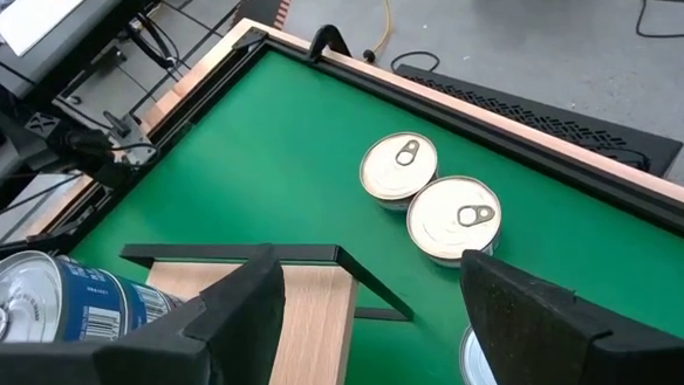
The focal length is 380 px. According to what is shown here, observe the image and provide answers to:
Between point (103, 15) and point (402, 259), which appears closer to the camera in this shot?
point (402, 259)

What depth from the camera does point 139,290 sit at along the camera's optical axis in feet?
0.66

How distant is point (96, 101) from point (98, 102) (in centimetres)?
3.0

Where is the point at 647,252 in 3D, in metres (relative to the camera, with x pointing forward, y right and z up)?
(0.313, 0.254, -0.050)

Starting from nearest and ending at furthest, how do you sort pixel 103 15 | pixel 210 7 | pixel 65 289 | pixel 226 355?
pixel 226 355, pixel 65 289, pixel 103 15, pixel 210 7

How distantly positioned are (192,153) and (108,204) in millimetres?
179

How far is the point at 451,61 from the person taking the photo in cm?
171.9

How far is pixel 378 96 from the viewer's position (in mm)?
542

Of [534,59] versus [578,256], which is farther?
[534,59]

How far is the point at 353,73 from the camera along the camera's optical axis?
0.59 meters

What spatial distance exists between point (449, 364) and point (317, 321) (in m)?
0.16

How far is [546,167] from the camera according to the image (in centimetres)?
38.1

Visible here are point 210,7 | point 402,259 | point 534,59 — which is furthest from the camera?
point 210,7

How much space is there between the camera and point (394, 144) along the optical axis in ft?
1.40

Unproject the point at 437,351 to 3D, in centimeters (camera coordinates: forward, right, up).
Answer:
(34.0, 8.6, -14.4)

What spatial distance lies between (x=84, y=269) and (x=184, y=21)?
138.94 inches

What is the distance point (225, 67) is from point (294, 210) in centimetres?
39.3

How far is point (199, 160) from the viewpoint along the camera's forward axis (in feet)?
2.10

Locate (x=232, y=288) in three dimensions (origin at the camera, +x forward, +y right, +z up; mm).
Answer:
(78, -23, -20)

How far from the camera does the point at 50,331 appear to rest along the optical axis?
0.15m

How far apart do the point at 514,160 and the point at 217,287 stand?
0.39 meters

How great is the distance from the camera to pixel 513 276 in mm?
84
